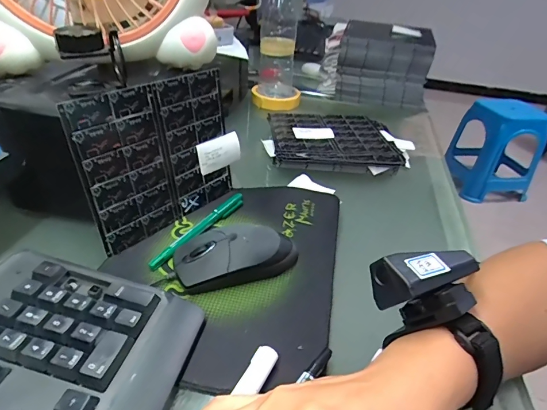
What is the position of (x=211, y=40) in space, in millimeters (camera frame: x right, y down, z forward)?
(-70, -184, 416)

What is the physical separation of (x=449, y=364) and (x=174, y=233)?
0.895 ft

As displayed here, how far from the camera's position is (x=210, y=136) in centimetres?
40.2

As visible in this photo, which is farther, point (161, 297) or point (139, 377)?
point (161, 297)

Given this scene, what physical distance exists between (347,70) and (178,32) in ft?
1.33

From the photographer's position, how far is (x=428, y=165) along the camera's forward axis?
552 mm

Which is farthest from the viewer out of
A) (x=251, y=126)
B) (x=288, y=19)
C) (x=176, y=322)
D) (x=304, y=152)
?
(x=251, y=126)

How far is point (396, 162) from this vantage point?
0.50 metres

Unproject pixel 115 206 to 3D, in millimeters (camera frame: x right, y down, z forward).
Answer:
(-143, 1, 335)

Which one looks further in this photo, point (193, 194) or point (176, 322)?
point (193, 194)

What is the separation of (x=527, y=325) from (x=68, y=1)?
0.54 m

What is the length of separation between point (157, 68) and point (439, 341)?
1.274 ft

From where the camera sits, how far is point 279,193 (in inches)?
17.05

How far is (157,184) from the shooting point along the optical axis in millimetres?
365

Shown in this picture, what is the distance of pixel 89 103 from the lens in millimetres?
294

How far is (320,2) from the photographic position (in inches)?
67.65

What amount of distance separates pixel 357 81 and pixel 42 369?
0.67 meters

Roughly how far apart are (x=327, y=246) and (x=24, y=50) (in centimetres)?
34.4

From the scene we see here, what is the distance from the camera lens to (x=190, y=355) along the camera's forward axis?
0.27 meters

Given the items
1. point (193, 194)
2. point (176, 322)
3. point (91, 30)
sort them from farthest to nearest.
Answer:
point (193, 194), point (91, 30), point (176, 322)

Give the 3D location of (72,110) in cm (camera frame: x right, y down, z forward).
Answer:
(-15.4, -7.2, 28.5)

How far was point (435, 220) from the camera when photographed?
493mm
